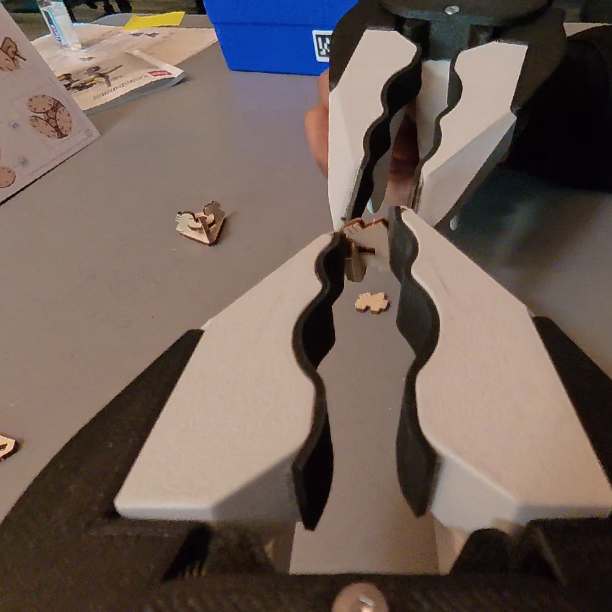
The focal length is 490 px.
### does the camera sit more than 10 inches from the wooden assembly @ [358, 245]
Nope.

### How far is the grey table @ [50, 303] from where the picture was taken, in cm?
30.5 centimeters.

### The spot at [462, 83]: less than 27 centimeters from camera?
Yep.

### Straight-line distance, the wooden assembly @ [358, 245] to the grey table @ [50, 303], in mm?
227 millimeters.

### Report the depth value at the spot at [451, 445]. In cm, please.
7.1 centimeters.

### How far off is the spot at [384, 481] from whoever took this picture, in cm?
19.4 centimeters.

